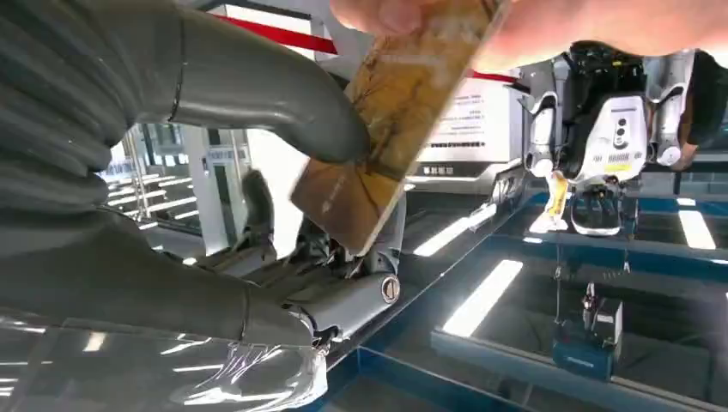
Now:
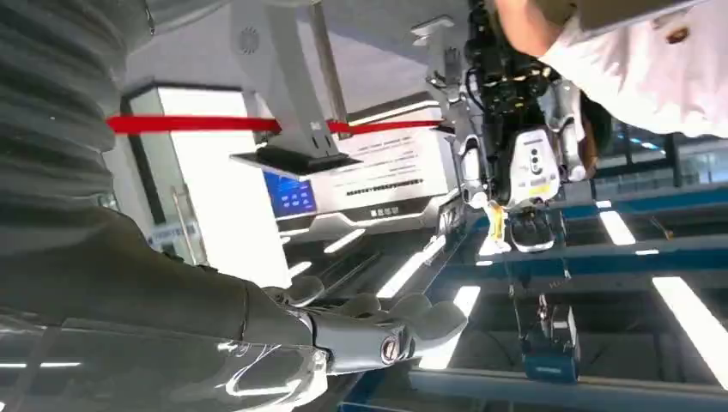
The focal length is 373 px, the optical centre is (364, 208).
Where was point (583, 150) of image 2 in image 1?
[679, 132]
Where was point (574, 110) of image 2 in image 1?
[686, 79]
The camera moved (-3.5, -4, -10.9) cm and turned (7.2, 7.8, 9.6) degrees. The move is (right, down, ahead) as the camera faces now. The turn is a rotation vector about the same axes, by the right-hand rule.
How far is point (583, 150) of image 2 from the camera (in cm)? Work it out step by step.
In image 1: (679, 132)
Lens distortion: small
Without the rotation = (679, 132) rotated by (-7.2, -7.8, -9.6) degrees = (584, 143)
Shift in y = 143 - 150 = -7 px, too small to triangulate
Estimated depth: about 213.1 cm
